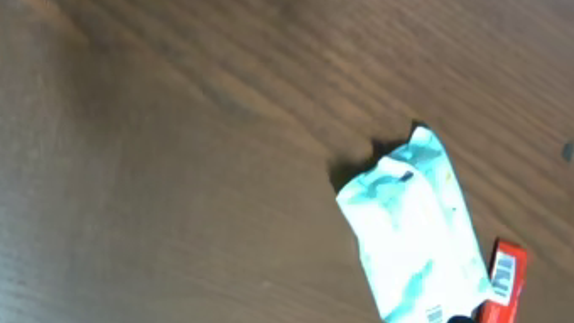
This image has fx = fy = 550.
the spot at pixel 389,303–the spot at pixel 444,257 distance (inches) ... 2
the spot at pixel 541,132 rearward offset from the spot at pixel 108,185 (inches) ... 5
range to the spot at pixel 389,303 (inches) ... 14
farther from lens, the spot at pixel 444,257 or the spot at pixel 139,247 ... spot at pixel 444,257
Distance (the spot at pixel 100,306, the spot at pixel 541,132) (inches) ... 13
